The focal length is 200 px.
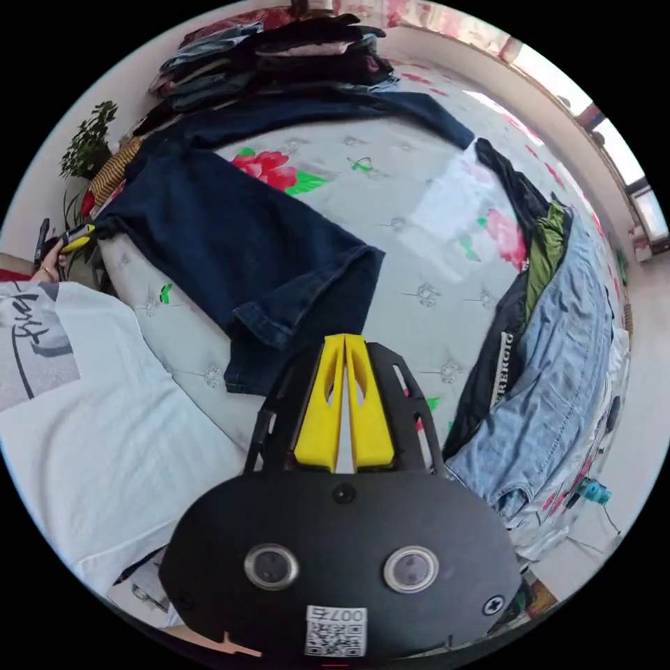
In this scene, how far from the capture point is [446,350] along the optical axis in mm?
247

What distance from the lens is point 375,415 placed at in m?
0.071

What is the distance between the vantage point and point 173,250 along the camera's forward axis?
215 mm

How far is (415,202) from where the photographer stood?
0.247 meters

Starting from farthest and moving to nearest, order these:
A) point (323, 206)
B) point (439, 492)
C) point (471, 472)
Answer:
point (323, 206) > point (471, 472) > point (439, 492)

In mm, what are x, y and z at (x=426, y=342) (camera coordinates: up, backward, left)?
(-2, -246, -120)

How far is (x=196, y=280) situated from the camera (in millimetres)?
225

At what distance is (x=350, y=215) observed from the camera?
0.798 ft

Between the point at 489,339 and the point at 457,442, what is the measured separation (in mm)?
160

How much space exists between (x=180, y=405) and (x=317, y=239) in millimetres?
297

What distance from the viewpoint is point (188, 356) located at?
0.234 metres

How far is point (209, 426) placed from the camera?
0.744 ft

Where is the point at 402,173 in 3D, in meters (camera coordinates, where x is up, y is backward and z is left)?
(0.282, -0.247, -0.110)

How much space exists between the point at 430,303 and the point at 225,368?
289 millimetres

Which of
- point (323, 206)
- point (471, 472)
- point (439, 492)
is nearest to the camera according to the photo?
point (439, 492)

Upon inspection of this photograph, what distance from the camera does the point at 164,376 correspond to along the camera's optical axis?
0.218m

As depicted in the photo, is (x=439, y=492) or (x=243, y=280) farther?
(x=243, y=280)

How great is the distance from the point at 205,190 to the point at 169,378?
30.2 cm

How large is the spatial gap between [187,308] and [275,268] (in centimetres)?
14.6

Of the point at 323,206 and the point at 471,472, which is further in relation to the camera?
the point at 323,206

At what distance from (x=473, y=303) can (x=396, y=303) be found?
12.7 cm

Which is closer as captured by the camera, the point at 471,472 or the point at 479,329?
the point at 471,472

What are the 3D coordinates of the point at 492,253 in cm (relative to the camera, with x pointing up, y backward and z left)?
(14.8, -25.0, -26.4)
